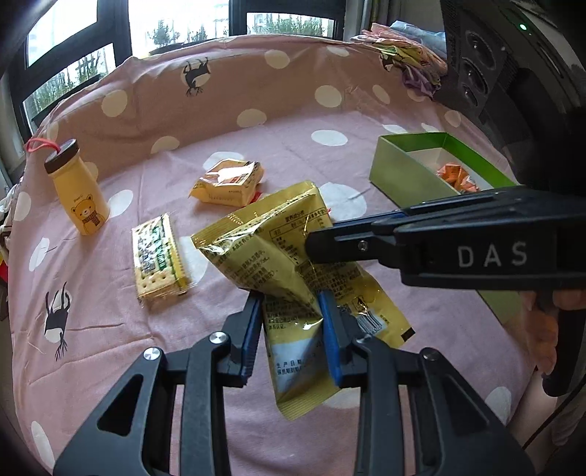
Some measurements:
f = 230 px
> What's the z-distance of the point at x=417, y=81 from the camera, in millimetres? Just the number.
533
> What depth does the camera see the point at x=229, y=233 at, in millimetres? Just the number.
116
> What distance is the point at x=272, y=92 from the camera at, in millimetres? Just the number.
448
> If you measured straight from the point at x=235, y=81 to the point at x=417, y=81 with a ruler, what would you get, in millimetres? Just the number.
589
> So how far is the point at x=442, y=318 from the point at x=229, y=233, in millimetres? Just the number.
201
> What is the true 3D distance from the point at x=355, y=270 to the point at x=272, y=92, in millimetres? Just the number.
494
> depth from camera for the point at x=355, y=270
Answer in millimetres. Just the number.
127
